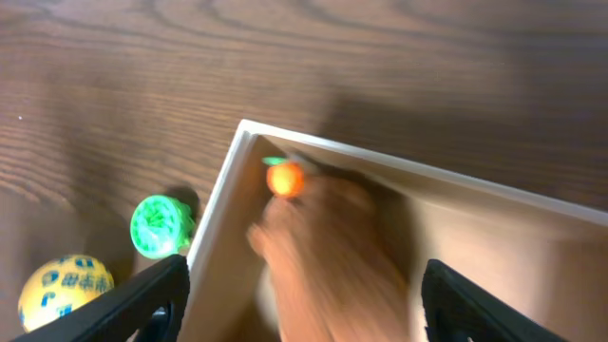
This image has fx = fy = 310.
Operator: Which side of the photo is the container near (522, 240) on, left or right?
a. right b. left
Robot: a
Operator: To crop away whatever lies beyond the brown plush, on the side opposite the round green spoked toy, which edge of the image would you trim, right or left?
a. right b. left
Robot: a
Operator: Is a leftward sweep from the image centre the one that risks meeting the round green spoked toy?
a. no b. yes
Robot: b
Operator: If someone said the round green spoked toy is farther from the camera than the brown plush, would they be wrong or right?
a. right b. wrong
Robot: a
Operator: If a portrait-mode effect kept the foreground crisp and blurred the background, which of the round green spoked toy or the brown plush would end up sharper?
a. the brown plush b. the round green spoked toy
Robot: a
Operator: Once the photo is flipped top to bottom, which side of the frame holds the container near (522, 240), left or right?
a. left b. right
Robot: b
